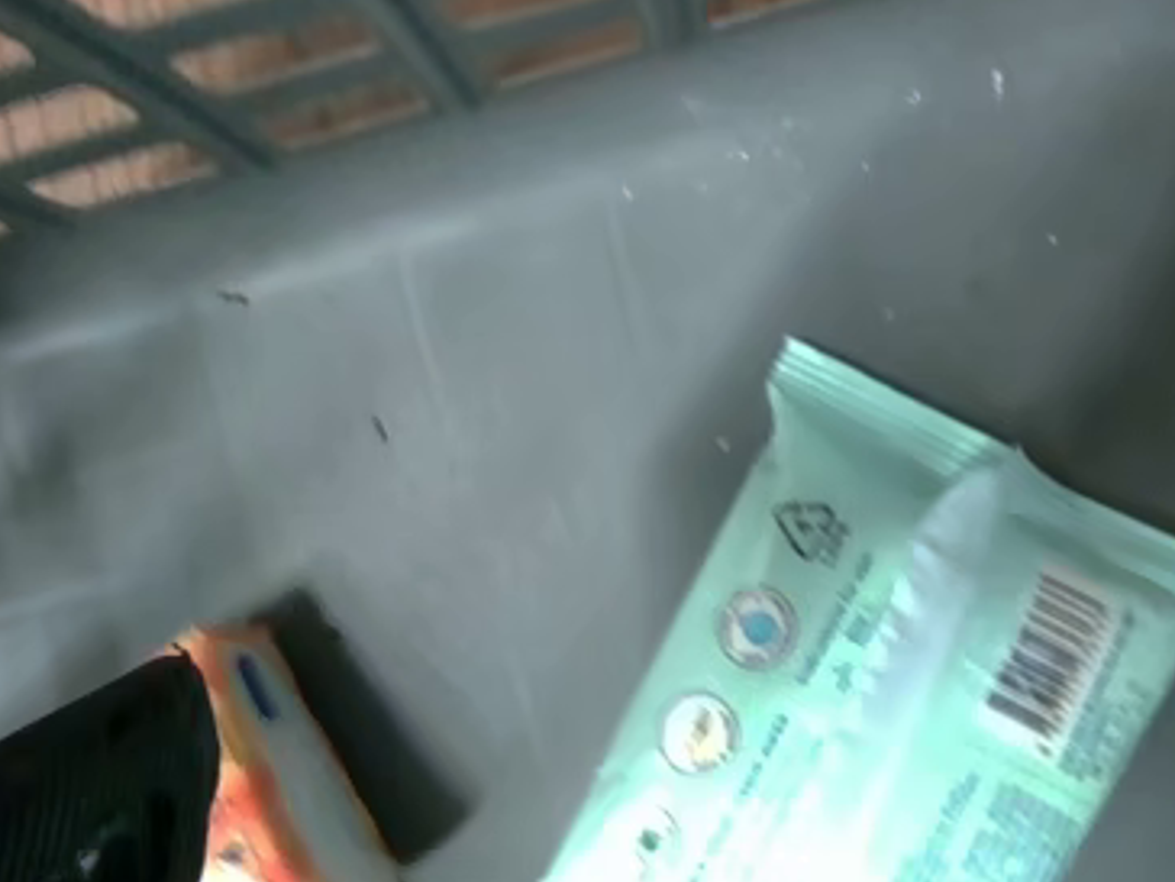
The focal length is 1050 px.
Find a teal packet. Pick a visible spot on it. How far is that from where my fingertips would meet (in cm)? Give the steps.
Where the fingertips would meet: at (709, 716), depth: about 9.5 cm
Teal packet: at (940, 621), depth: about 19.0 cm
Ahead = object depth - fingertip depth = 19.0 - 9.5 = 9.5 cm
Right of the fingertips: about 4.1 cm
Down from the fingertips: about 1.6 cm
Straight-line distance = sqrt(ahead^2 + right^2 + down^2) = sqrt(9.5^2 + 4.1^2 + 1.6^2) = 10.5 cm
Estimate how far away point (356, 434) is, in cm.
20.0
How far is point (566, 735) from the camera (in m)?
0.194
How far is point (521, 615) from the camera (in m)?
0.196
